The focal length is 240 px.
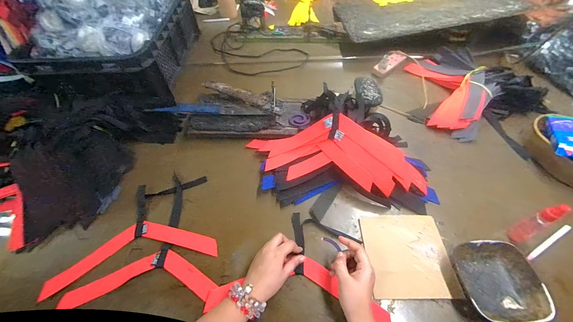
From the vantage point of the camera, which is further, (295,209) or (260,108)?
(260,108)

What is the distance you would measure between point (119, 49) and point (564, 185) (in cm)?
117.4

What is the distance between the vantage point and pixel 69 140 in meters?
0.60

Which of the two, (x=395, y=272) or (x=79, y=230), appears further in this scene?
(x=79, y=230)

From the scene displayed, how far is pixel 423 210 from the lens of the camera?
21.08 inches

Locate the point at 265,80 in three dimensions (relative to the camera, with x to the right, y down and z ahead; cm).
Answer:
(-7.6, -29.0, 86.8)

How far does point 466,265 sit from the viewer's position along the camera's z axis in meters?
0.46

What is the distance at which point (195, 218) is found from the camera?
55.4 cm

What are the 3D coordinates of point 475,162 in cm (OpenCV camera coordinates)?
(46.7, 0.4, 59.9)

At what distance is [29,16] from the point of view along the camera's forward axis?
72.1 cm

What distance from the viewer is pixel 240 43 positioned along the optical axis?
1001 millimetres

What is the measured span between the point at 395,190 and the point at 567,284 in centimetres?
33.0

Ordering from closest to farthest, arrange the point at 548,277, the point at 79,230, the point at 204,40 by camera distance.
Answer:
the point at 548,277, the point at 79,230, the point at 204,40

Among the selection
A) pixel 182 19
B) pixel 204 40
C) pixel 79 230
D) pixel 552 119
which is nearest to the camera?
pixel 79 230

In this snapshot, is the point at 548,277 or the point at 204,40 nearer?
the point at 548,277

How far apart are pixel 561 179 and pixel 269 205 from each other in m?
0.69

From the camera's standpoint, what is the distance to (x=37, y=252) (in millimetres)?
517

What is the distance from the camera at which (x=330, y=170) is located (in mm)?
577

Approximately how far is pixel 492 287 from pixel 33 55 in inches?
47.42

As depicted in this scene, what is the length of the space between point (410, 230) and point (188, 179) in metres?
0.52

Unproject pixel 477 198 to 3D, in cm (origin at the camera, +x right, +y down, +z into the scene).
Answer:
(43.5, 8.6, 55.4)

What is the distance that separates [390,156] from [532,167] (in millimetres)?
394

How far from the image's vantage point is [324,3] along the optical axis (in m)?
1.51
